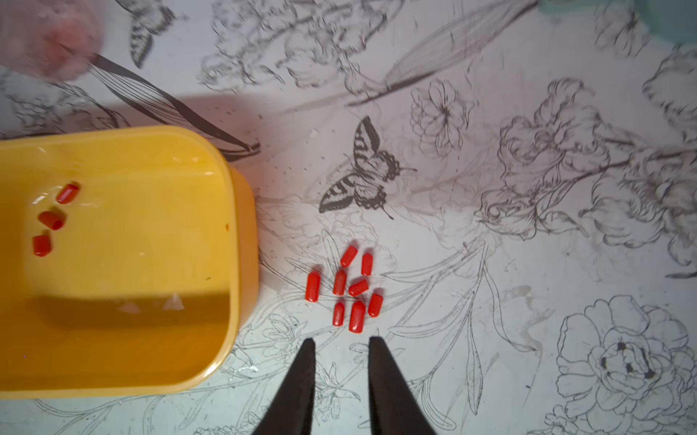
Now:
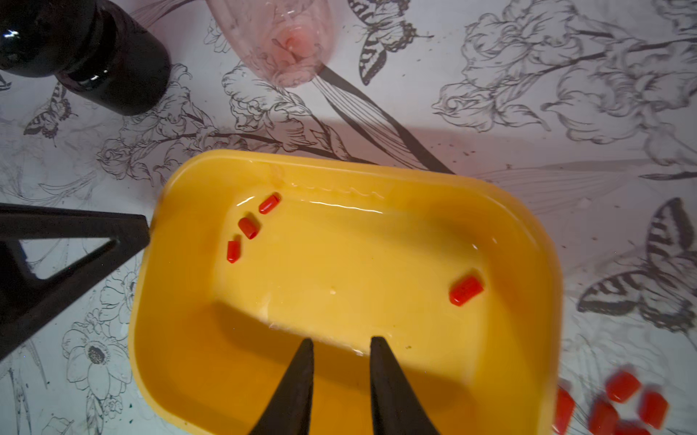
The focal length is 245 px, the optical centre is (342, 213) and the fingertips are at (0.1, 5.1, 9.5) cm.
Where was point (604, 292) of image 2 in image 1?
[334, 194]
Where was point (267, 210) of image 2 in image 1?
[66, 199]
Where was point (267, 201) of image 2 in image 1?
[64, 191]
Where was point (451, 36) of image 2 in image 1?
[202, 14]
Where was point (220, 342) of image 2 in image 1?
[44, 331]
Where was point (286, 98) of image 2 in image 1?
[68, 92]
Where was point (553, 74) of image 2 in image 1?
[280, 37]
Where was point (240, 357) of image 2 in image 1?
[70, 336]
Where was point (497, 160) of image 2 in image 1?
[252, 113]
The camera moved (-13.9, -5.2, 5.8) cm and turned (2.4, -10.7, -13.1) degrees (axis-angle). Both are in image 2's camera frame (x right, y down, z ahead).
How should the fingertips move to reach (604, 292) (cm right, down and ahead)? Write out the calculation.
In image 1: (334, 194)
Lens distortion: small
Without the rotation = (334, 194) rotated by (-2.4, 10.7, 13.1) degrees = (383, 208)
Shift in x = 383 − 604 = -221 px
Pixels from centre = 383 − 342 = 41 px
Depth = (focal length × move right − pixels from centre × move ahead) ÷ shift = (245 × (-13.9) − 41 × 5.8) ÷ (-221) = (-3405.5 − 237.8) ÷ (-221) = -3643.3 ÷ (-221) = 16.5 cm
Right of the camera ≈ 17.7 cm
Down from the camera ≈ 5.0 cm
From the fingertips = (right, down, depth) − fingertips = (17.7, 5.0, 16.5) − (0.1, 5.1, 9.5) = (17.6, -0.1, 7.0) cm
Between the fingers? no
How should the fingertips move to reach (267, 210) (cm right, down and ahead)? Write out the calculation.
In image 1: (66, 199)
Lens distortion: small
Without the rotation = (66, 199) rotated by (-2.4, 10.7, 13.1) degrees = (161, 163)
Shift in x = 161 − 267 = -106 px
Pixels from centre = 161 − 342 = -181 px
Depth = (focal length × move right − pixels from centre × move ahead) ÷ shift = (245 × (-13.9) − (-181) × 5.8) ÷ (-106) = (-3405.5 − (-1049.8)) ÷ (-106) = -2355.7 ÷ (-106) = 22.2 cm
Right of the camera = (x − centre x) × depth ÷ focal length = (267 − 342) × 22.2 ÷ 245 = -6.8 cm
Down from the camera = (y − centre y) × depth ÷ focal length = (210 − 213) × 22.2 ÷ 245 = -0.3 cm
From the fingertips = (right, down, depth) − fingertips = (-6.8, -0.3, 22.2) − (0.1, 5.1, 9.5) = (-6.9, -5.4, 12.7) cm
Between the fingers? no
